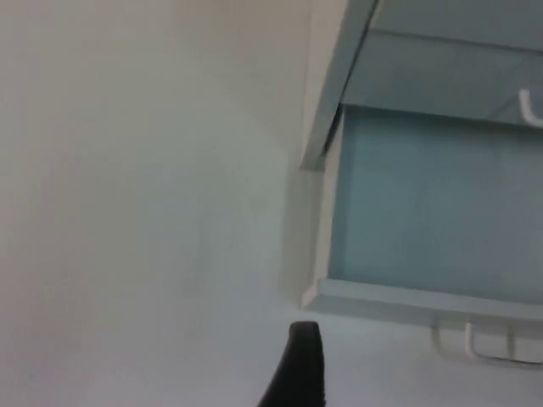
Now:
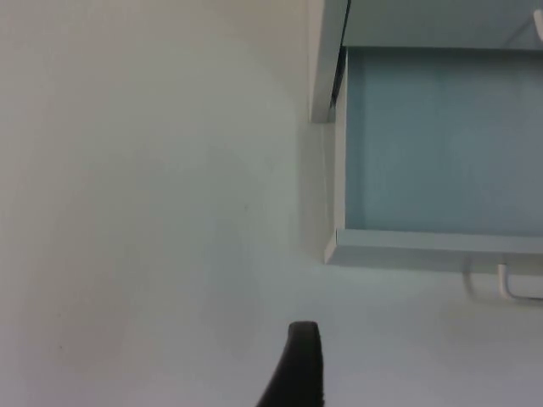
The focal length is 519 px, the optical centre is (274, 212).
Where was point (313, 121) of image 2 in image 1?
[303, 168]
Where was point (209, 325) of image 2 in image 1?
[185, 358]
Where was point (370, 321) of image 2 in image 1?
[341, 368]
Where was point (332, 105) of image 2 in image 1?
[322, 154]
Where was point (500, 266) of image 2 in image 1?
[467, 325]
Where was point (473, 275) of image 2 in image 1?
[441, 330]
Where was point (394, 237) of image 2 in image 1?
[373, 291]
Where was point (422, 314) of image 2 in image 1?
[391, 364]
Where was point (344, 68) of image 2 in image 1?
[338, 123]
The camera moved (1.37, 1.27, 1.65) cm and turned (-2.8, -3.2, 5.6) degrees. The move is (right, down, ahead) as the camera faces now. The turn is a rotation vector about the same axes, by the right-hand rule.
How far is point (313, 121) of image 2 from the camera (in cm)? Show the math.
Same point in image 1: (303, 168)
Lens distortion: small
With the camera's turn undone = (303, 168) rotated by (2.8, 3.2, -5.6) degrees = (327, 138)
Disparity in y = 138 − 121 = 17 px
Pixels from centre = 138 − 212 = -74 px
Depth = (focal length × move down − pixels from centre × move ahead) ÷ disparity = (519 × 1.27 − (-74) × 1.65) ÷ 17 = (659.13 − (-122.1)) ÷ 17 = 781.23 ÷ 17 = 46.0 cm
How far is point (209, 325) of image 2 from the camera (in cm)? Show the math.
Same point in image 1: (185, 358)
Lens distortion: small
With the camera's turn undone = (185, 358) rotated by (2.8, 3.2, -5.6) degrees = (229, 336)
Disparity in x = 229 − 209 = 20 px
Pixels from centre = 229 − 274 = -45 px
Depth = (focal length × move right − pixels from centre × move ahead) ÷ disparity = (519 × 1.37 − (-45) × 1.65) ÷ 20 = (711.03 − (-74.25)) ÷ 20 = 785.28 ÷ 20 = 39.3 cm
